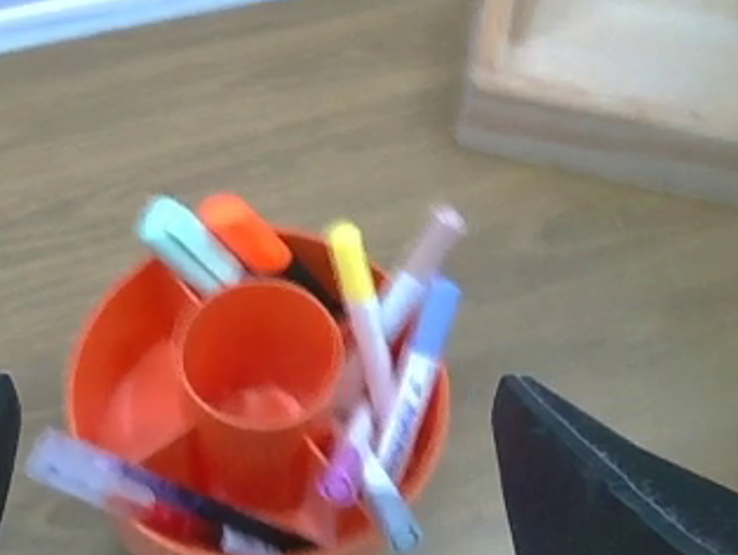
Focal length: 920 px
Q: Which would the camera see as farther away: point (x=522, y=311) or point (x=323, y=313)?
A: point (x=522, y=311)
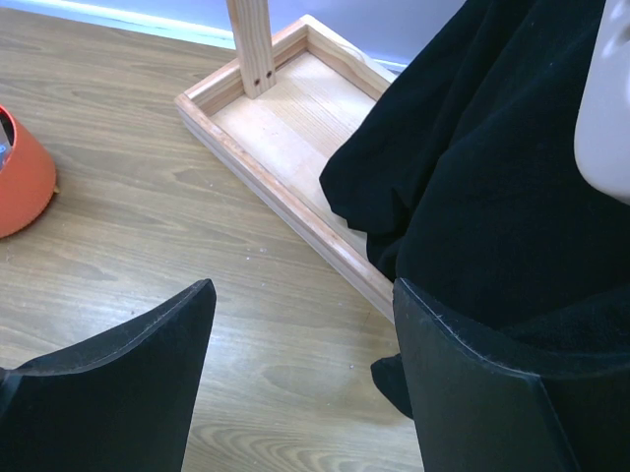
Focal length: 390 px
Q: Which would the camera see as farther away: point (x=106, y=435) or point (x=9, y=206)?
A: point (x=9, y=206)
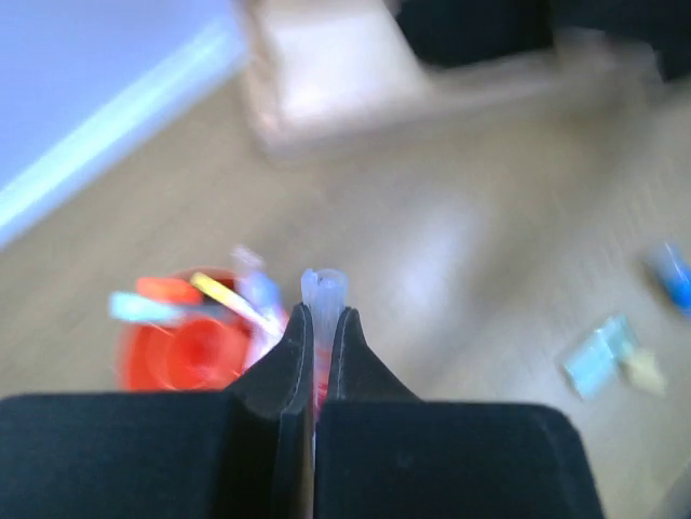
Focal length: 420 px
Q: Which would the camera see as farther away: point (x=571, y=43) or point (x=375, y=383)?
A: point (x=571, y=43)
